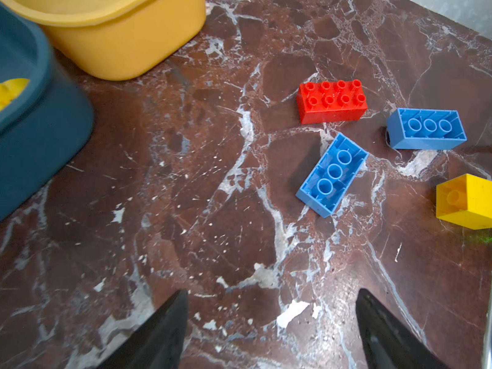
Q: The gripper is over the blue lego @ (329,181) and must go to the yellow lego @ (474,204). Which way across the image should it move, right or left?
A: right
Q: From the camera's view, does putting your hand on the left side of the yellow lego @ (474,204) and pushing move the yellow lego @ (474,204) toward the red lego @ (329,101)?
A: no
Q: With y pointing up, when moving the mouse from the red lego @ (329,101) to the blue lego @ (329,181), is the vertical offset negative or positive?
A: negative
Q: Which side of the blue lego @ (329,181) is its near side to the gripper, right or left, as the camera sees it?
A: left
